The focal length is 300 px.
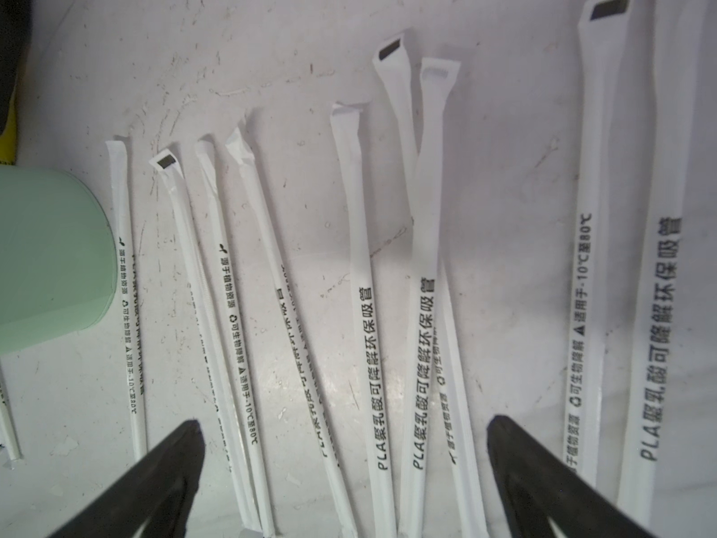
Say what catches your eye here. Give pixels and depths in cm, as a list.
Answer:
- mint-green cup (10, 261): 13.9 cm

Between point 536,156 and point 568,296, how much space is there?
0.055 m

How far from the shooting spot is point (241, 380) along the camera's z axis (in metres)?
0.171

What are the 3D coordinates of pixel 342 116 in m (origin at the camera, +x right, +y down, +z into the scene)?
(-0.008, -0.065, 0.136)

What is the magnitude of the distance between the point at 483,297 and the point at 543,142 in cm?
6.3

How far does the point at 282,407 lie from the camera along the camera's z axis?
0.574 ft

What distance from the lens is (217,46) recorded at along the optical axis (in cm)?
14.9

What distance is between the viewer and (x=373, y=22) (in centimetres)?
13.1

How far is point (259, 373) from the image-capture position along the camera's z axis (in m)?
0.175

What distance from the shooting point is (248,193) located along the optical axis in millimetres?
153

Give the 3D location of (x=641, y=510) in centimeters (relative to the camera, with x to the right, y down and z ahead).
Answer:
(11.8, 9.4, 13.5)

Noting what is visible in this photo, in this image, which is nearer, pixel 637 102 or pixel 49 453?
pixel 637 102

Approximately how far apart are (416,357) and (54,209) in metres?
0.212

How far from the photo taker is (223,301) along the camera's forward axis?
0.566 ft

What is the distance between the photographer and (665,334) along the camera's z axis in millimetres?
123

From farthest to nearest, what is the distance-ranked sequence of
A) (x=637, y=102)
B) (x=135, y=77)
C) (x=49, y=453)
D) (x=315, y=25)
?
(x=49, y=453), (x=135, y=77), (x=315, y=25), (x=637, y=102)

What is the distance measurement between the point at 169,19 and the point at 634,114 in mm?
217

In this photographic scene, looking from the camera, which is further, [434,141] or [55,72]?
[55,72]
